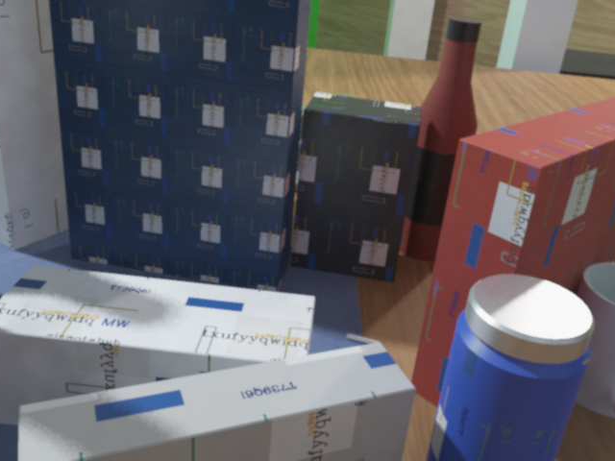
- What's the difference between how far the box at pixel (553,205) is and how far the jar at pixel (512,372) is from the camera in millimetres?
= 80
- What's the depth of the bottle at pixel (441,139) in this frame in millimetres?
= 589
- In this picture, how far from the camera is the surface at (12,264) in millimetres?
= 575
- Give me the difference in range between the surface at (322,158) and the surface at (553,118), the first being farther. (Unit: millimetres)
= 115
